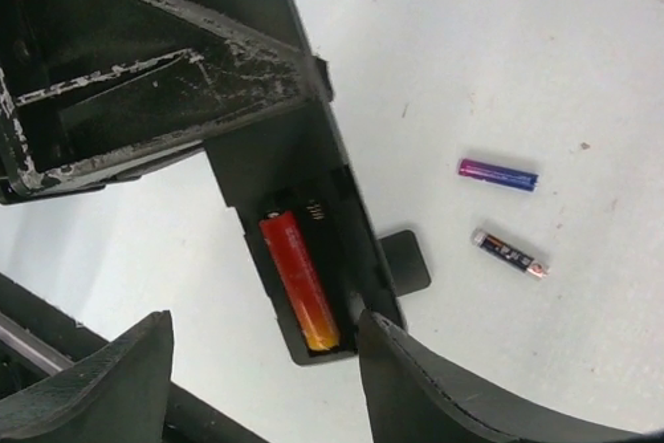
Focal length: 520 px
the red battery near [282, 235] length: 4 cm.
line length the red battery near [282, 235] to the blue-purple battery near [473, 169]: 20 cm.
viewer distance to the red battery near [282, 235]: 14 cm.
